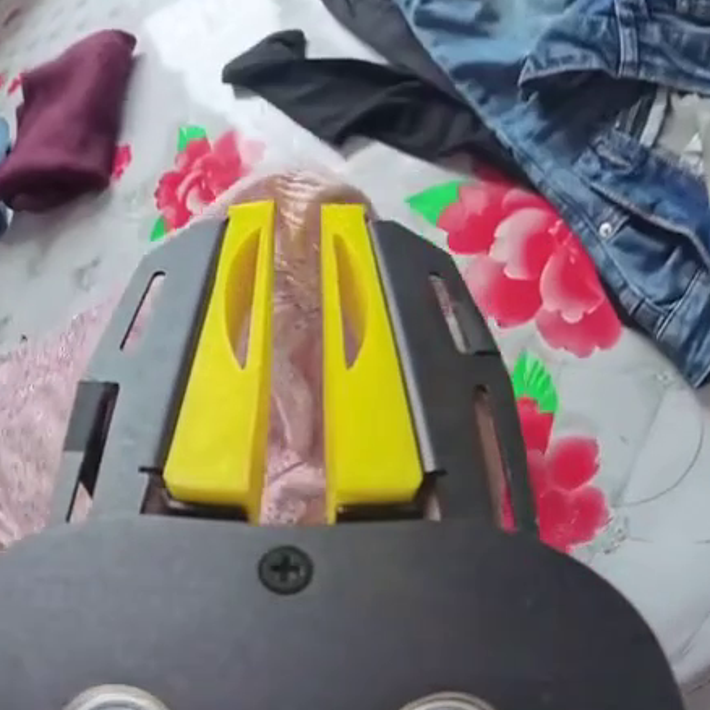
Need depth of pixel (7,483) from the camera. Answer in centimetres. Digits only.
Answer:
43.5
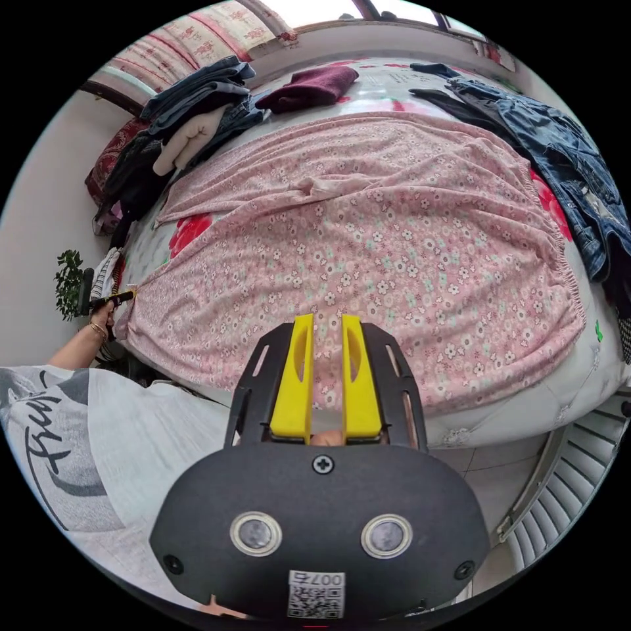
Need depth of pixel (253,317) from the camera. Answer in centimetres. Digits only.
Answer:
22.5
